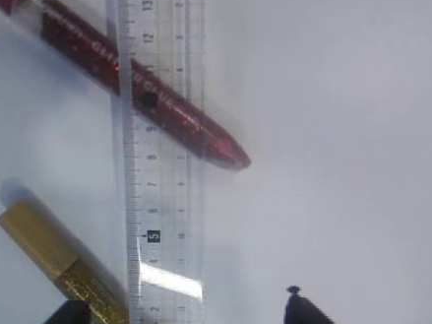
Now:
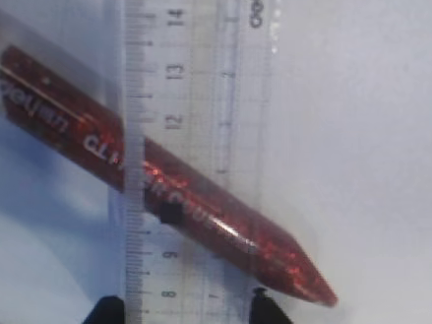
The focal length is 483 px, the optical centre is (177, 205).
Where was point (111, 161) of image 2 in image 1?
[110, 67]
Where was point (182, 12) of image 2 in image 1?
out of view
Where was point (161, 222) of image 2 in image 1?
[143, 112]
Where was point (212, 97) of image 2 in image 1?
[175, 27]
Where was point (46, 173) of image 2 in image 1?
[68, 84]
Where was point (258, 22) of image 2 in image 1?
out of view
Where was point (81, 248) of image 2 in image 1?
[91, 139]
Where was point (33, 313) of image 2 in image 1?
[58, 188]
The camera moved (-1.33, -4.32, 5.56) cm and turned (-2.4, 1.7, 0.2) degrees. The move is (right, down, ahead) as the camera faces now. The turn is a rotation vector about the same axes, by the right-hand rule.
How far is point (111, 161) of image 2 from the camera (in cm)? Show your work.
Same point in image 1: (110, 67)
Lens distortion: small
Corrected for the turn = (110, 67) rotated by (2.4, -1.7, -0.2) degrees = (94, 44)
Shift in y = 44 - 161 = -117 px
Pixels from centre = 44 - 205 = -161 px
Depth = (focal length × move down - pixels from centre × move ahead) / shift = (483 × (-4.32) - (-161) × 5.56) / (-117) = (-2086.56 - (-895.16)) / (-117) = -1191.4 / (-117) = 10.2 cm
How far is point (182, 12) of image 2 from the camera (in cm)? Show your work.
Same point in image 1: out of view, so can't triangulate
Depth by eye ≈ 9.9 cm
